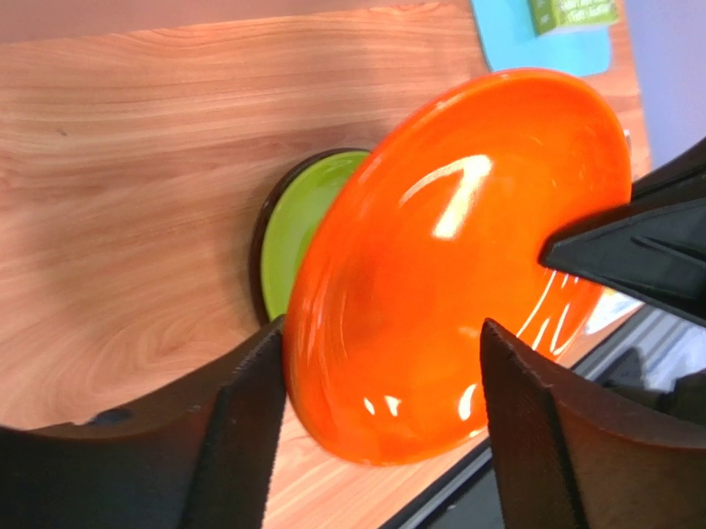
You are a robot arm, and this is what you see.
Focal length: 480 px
<question>Which is farther away in this picture, point column 380, row 173 or point column 150, row 103? Use a full sentence.</question>
<answer>In terms of distance to the camera, between point column 380, row 173 and point column 150, row 103 the larger belongs to point column 150, row 103.</answer>
<question>Tell me if point column 42, row 254 is beyond 50 cm from the camera. Reply YES or NO.</question>
<answer>NO</answer>
<question>Figure out the depth difference between point column 287, row 468 and the closer point column 582, row 508
Use a full sentence.</question>
<answer>The range offset of point column 287, row 468 beyond point column 582, row 508 is 22.3 cm.</answer>
<question>Could you check if point column 30, row 61 is closer to the camera than 10 cm? Reply YES or NO.</question>
<answer>NO</answer>
<question>I'd like the distance from the camera to point column 323, row 190. Use a full sentence.</question>
<answer>In camera coordinates, point column 323, row 190 has a depth of 28.5 cm.</answer>
<question>If I drew a straight line from point column 287, row 468 to point column 323, row 190, how long would it be? Use a full sentence.</question>
<answer>The estimated distance from point column 323, row 190 to point column 287, row 468 is 16.9 cm.</answer>
